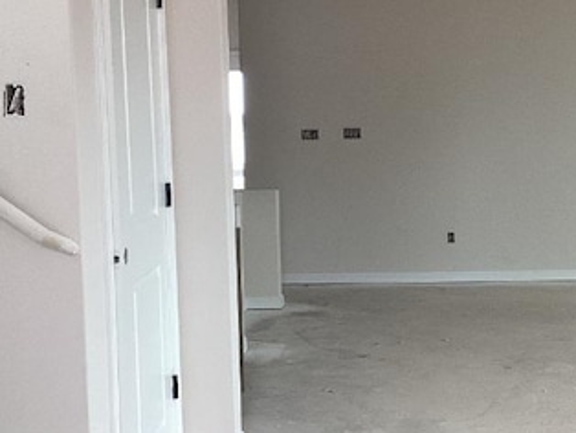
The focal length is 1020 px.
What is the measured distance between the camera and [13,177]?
2879 millimetres

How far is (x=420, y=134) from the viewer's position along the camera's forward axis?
8479mm

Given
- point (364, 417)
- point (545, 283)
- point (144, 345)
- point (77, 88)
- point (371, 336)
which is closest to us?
point (77, 88)

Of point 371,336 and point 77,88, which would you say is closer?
point 77,88

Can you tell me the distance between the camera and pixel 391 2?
8.45 metres

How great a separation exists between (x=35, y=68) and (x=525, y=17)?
619cm

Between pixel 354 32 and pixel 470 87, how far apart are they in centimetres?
107

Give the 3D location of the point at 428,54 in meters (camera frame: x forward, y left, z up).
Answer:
(8.44, -1.17, 1.36)

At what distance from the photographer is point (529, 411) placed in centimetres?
461

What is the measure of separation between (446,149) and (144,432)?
5422 millimetres

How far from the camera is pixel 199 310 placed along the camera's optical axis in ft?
13.4

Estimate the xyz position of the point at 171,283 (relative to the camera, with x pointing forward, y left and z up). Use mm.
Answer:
(3967, 442, -257)

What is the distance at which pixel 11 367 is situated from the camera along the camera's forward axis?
294cm

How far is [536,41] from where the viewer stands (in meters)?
8.29

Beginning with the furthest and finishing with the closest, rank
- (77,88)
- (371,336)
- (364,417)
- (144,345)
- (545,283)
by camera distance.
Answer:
(545,283), (371,336), (364,417), (144,345), (77,88)

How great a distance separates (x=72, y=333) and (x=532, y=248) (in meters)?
6.14

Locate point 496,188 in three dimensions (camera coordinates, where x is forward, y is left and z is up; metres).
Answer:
(8.43, -1.75, 0.24)

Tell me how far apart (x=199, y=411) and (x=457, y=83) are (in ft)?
16.5

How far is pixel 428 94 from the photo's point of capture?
8442mm

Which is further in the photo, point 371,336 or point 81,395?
point 371,336

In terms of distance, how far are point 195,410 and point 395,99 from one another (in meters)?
4.91

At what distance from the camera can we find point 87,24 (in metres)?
2.97
